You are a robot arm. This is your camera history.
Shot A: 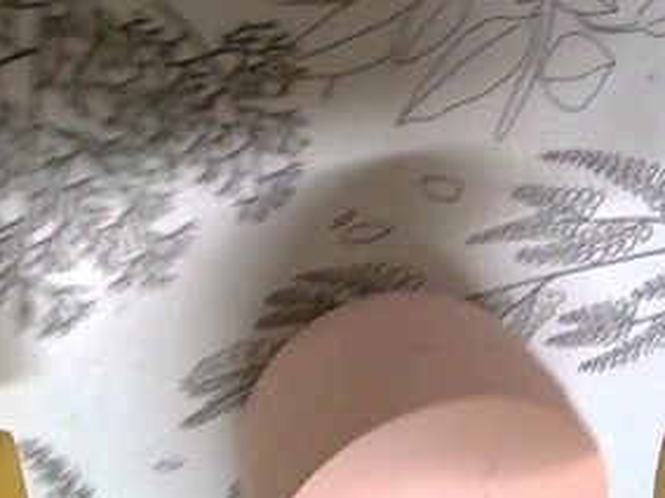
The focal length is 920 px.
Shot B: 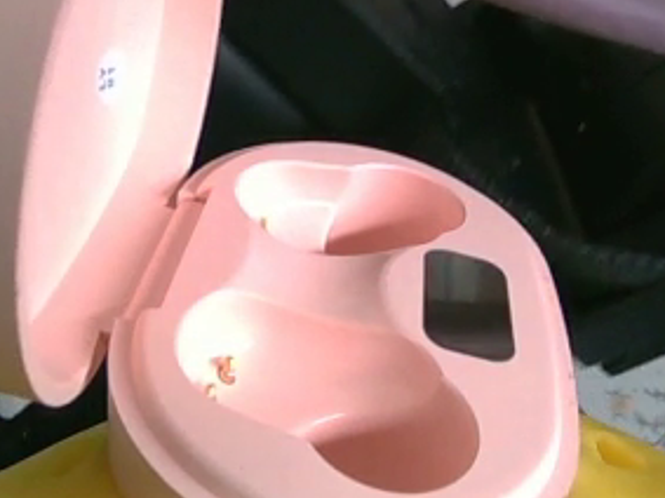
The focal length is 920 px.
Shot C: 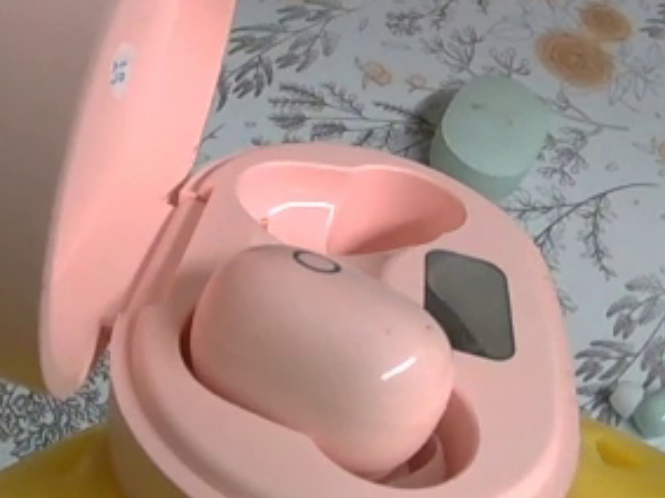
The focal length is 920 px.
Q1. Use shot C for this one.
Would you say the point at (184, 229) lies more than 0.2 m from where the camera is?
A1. no

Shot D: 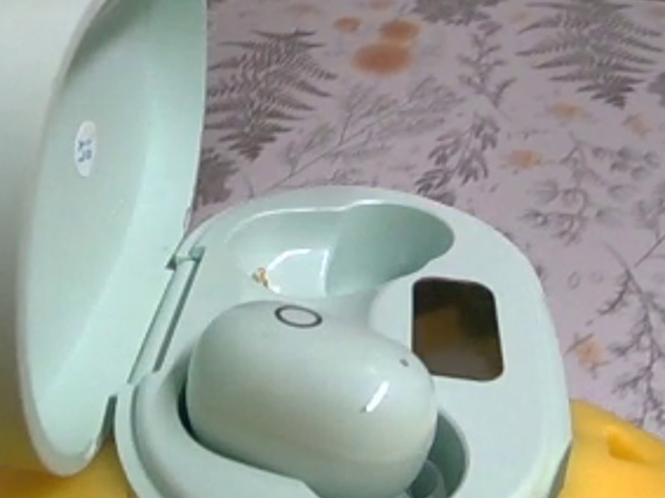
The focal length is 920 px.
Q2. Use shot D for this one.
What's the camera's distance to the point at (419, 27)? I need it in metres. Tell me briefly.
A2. About 0.652 m from the camera.

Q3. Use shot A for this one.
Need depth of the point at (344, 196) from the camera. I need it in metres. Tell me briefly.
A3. I'd say 0.105 m.

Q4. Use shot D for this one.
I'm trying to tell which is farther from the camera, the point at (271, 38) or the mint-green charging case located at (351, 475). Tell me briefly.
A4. The point at (271, 38), it's more distant.

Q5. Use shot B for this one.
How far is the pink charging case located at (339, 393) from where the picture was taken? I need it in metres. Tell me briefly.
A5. About 0.080 m from the camera.

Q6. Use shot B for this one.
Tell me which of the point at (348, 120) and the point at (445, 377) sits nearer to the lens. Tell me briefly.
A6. That would be the point at (445, 377).

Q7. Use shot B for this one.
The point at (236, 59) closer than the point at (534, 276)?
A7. no

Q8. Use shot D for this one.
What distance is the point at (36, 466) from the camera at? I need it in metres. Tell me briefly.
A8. About 0.069 m from the camera.

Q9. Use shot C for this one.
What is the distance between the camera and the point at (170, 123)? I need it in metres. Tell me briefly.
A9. It's about 0.098 m away.

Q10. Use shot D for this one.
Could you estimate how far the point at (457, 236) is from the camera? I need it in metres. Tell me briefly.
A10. The depth is 0.103 m.

